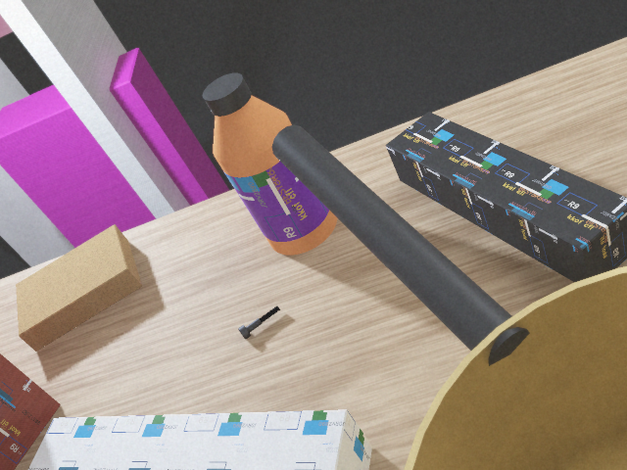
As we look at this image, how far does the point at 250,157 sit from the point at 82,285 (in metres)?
0.203

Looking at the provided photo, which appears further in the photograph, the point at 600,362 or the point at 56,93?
the point at 56,93

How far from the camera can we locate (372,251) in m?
0.316

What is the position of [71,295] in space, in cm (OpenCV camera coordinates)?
(-19.8, 4.9, 56.0)

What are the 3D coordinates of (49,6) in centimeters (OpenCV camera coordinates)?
(-59.3, -51.4, 153.9)

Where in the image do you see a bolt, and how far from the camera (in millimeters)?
(257,323), 477 millimeters

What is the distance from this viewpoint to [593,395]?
30.6cm

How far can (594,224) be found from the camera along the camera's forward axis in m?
0.380

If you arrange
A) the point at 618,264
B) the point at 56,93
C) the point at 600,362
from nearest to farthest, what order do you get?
the point at 600,362, the point at 618,264, the point at 56,93

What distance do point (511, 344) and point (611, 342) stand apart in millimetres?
51

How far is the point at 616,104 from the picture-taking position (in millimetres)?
498

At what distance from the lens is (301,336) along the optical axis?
461 millimetres

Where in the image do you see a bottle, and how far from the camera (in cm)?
[261,171], 46.7 cm

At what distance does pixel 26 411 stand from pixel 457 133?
0.362 m

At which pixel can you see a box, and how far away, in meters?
[75,288], 0.564 meters

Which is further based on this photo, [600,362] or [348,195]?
[348,195]

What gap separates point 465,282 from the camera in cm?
28.2

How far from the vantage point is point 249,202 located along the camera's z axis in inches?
19.39

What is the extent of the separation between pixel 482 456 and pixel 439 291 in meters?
0.072

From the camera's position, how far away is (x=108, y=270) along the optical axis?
563mm
